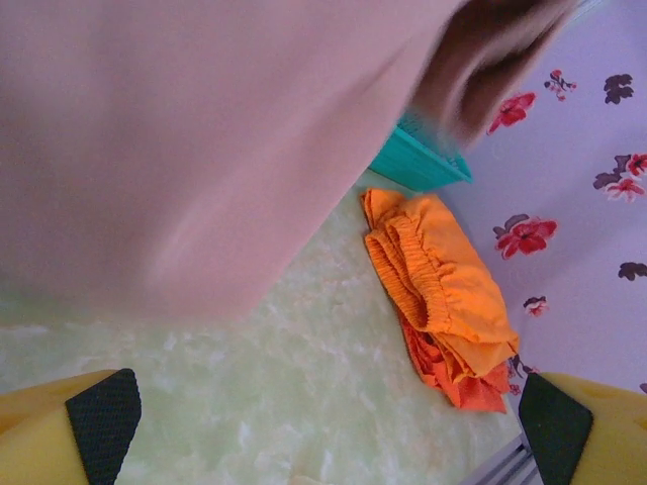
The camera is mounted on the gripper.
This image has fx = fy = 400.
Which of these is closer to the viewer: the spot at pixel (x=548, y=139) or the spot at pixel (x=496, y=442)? The spot at pixel (x=496, y=442)
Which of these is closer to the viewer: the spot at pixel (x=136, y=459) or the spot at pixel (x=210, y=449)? The spot at pixel (x=136, y=459)
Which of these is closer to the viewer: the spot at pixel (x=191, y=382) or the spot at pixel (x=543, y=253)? The spot at pixel (x=191, y=382)
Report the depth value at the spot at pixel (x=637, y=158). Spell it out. Sixty-nine centimetres
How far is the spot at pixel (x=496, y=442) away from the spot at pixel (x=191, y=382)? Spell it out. Fifty-one centimetres
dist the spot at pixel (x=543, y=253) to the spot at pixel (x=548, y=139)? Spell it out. Twenty-three centimetres
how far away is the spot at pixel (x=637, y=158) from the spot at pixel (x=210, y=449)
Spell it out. Eighty-one centimetres
